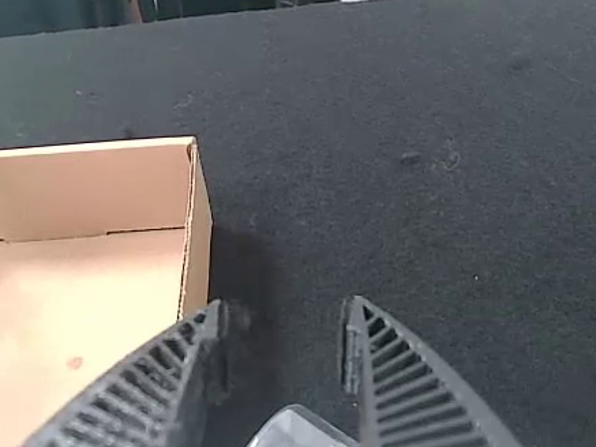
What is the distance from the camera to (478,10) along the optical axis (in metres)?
0.409

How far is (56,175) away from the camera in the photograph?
26.2cm

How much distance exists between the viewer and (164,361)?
0.111 m

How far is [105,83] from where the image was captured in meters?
0.384

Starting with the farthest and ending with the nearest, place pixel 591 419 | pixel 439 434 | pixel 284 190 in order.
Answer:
pixel 284 190 → pixel 591 419 → pixel 439 434

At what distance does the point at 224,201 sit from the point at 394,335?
194mm

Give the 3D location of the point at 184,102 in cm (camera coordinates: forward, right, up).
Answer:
(36.3, -6.7, 7.2)

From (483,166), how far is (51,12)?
62.0 cm

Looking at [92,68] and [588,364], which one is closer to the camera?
[588,364]

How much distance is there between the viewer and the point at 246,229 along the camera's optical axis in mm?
289

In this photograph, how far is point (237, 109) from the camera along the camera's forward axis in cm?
35.5

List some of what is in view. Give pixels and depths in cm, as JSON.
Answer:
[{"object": "box", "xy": [51, 233], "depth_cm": 28.8}]

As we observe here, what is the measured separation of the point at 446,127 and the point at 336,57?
94 mm

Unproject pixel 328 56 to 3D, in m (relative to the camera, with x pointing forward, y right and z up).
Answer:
(0.385, 0.019, 0.104)

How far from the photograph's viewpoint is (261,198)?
30.3 cm

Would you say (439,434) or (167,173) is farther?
(167,173)

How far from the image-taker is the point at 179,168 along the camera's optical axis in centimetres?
26.2

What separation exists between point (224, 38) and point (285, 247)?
0.194 metres
